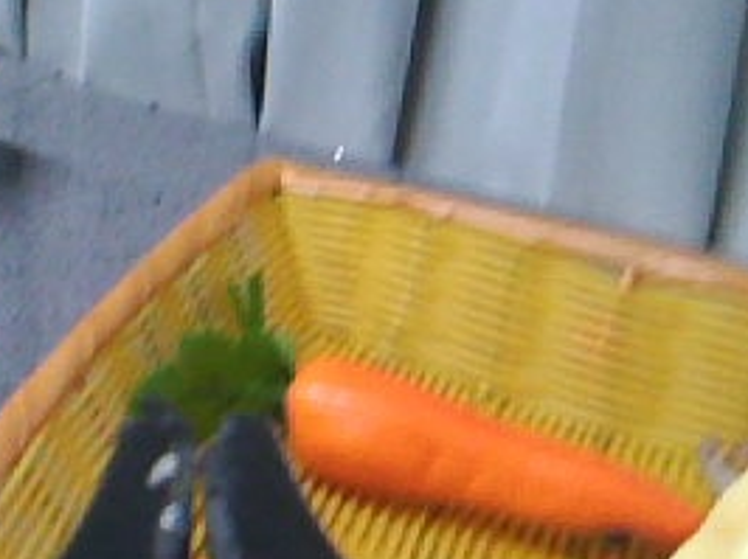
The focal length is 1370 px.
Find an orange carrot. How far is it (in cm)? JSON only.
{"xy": [372, 433], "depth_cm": 45.2}
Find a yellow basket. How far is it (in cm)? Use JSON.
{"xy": [636, 349], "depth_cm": 51.5}
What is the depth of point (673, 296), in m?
0.511
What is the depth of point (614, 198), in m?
0.696
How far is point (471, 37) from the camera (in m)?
0.717
